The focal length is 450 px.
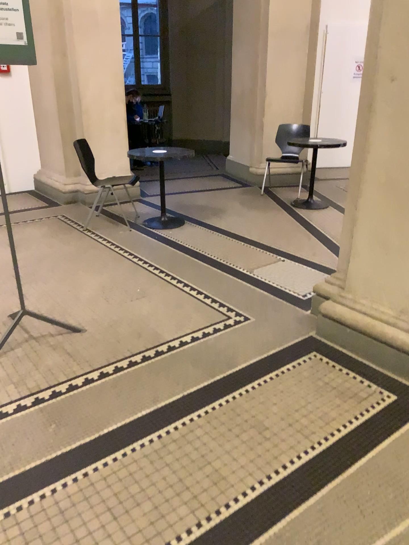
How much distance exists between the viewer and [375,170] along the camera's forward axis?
2.16 m

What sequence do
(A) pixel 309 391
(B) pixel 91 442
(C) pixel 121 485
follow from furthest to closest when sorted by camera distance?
1. (A) pixel 309 391
2. (B) pixel 91 442
3. (C) pixel 121 485

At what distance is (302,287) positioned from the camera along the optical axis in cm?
313

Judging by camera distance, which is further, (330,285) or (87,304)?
(87,304)

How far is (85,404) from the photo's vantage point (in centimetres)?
203

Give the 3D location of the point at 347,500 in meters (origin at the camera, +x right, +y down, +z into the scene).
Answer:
(0.49, 0.80, 1.55)

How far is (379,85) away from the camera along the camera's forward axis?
203 centimetres

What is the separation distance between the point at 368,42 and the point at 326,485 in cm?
189

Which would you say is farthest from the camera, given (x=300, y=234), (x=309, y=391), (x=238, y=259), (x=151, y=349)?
(x=300, y=234)

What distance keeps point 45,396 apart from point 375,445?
1.44 m

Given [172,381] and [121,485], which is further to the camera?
[172,381]

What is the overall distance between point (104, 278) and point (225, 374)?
144 cm

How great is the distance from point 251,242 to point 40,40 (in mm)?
2979

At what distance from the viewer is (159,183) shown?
450cm

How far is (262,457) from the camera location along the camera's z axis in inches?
68.2

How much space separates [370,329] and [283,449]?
0.86 m

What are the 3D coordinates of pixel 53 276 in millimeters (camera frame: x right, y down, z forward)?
(-1115, 76, 3354)

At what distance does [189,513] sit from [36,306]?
1805mm

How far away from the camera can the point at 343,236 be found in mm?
2561

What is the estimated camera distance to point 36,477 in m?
1.64

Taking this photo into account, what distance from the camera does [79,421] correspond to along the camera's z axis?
1923 mm

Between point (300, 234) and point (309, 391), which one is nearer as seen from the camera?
point (309, 391)

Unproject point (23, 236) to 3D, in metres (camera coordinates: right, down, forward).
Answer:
(-1.67, -0.28, 4.20)
